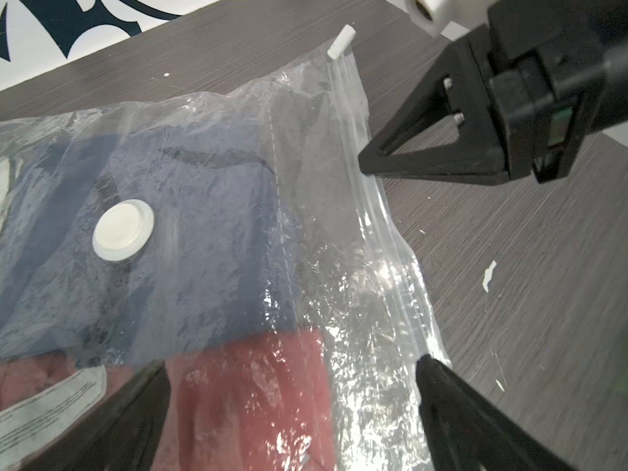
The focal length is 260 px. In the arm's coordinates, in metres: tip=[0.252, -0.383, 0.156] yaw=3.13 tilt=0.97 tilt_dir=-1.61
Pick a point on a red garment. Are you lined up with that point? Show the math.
Red garment: pixel (231, 429)
Spot straight below the gripper: (281, 379)
Offset right in the picture: about -0.035 m
Offset up in the picture: about -0.027 m
Picture right, in the arm's axes = (cos(yaw), sin(yaw)) = (cos(3.13), sin(3.13)) = (-1.000, 0.012)
Picture up, in the arm's axes = (-sin(yaw), cos(yaw)) = (-0.012, -1.000)
Move = offset right * picture right + offset up * picture up = -0.035 * (-1.000, 0.012) + (-0.027) * (-0.012, -1.000) = (0.035, 0.027) m
Goal = tip + move = (0.252, -0.383) + (0.035, 0.027) = (0.287, -0.356) m
Distance to move = sqrt(0.035^2 + 0.027^2) = 0.044 m
Lined up (within 0.02 m)? 0.044 >= 0.02, so no
